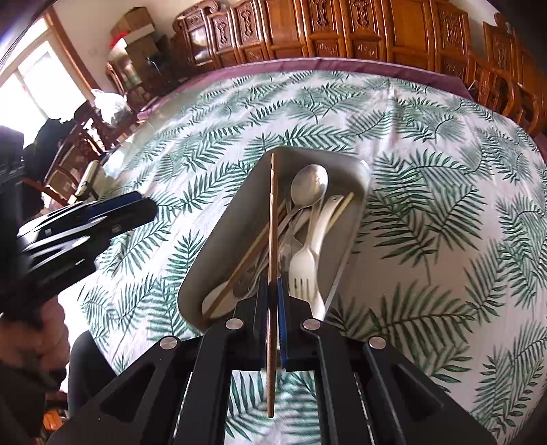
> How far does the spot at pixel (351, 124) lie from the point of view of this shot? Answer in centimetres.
~30.1 centimetres
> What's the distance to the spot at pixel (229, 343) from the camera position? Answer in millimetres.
~70 millimetres
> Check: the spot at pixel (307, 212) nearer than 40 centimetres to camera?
Yes
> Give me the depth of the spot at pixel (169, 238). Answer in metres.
~0.281 metres
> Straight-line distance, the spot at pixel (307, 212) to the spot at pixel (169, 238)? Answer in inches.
~7.8 inches
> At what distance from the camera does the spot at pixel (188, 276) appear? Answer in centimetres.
~17.6 centimetres
